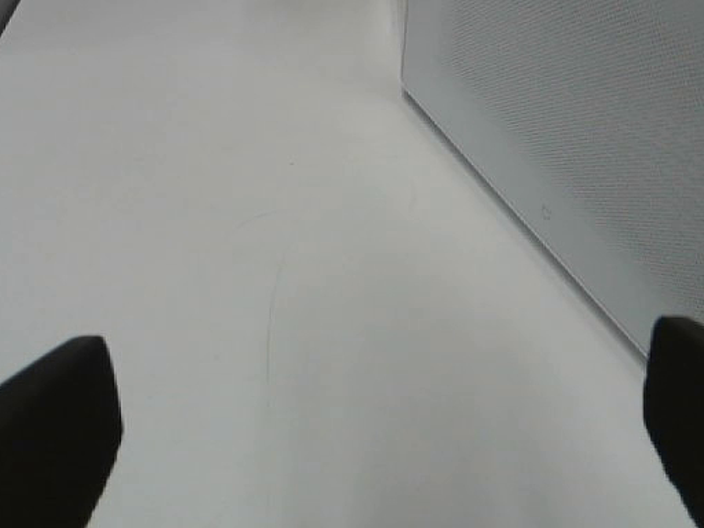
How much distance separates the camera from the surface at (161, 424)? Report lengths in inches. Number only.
14.9
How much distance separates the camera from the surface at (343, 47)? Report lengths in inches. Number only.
23.1
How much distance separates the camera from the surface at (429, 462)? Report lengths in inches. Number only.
14.3
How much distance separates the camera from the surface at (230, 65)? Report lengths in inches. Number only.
22.5
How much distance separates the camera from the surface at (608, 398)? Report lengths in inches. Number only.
15.1
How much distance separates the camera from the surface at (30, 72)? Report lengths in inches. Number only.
22.3
